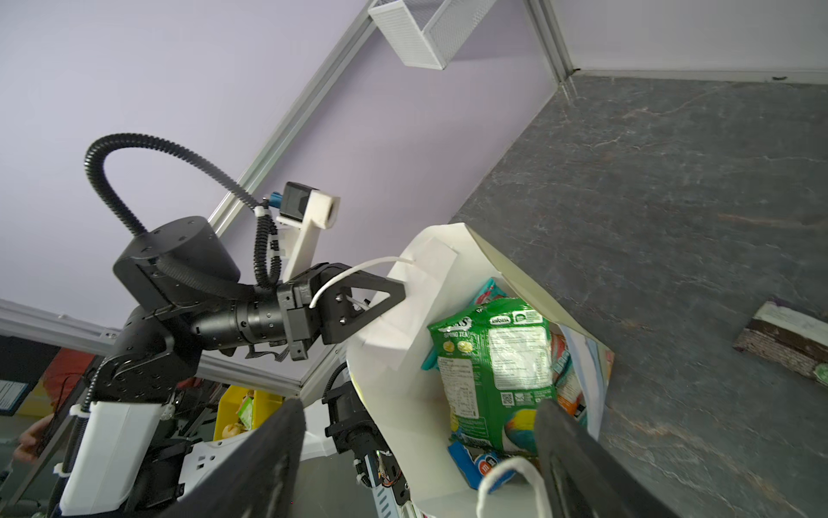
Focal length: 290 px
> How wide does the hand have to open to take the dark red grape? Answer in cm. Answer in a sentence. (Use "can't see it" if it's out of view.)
can't see it
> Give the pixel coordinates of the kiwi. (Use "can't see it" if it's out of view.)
can't see it
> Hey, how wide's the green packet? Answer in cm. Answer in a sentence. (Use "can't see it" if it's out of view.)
The real-world width of the green packet is close to 11.9 centimetres.
